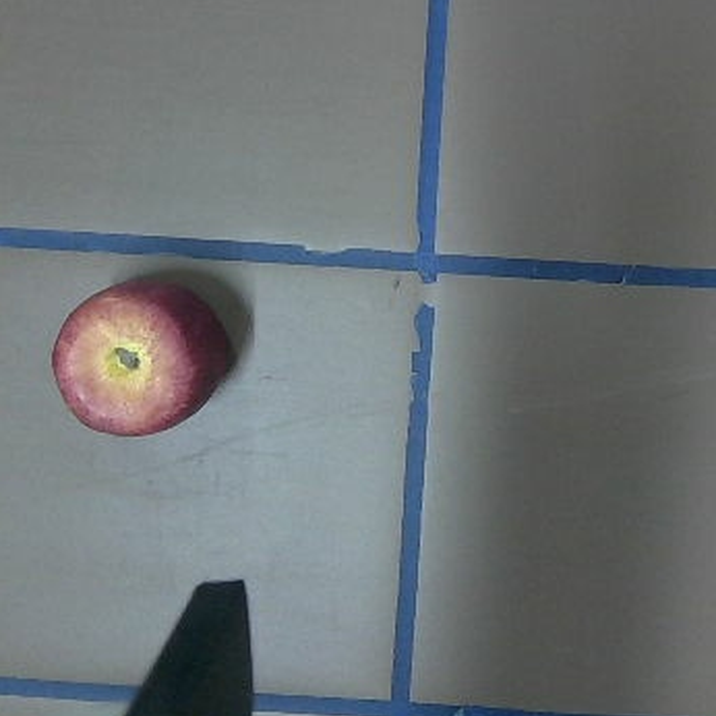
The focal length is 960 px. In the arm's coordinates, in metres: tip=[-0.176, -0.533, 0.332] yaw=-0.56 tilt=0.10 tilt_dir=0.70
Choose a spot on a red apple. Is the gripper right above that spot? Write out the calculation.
Red apple: at (141, 352)
Going straight down, the gripper lands at: (473, 352)
Gap right in the image ≈ -0.154 m
Gap up in the image ≈ 0.010 m
Image right, in the arm's axes = (cos(yaw), sin(yaw)) = (cos(-0.56), sin(-0.56)) = (0.847, -0.531)
Image up, in the arm's axes = (-sin(yaw), cos(yaw)) = (0.531, 0.847)
Move = gap right × image right + gap up × image up = -0.154 × (0.847, -0.531) + 0.010 × (0.531, 0.847) = (-0.125, 0.090) m
Target = tip + move = (-0.176, -0.533) + (-0.125, 0.090) = (-0.301, -0.443) m
Distance to move = √((-0.125)² + 0.090²) = 0.154 m
Lined up (within 0.02 m)? 0.154 ≥ 0.02, so no
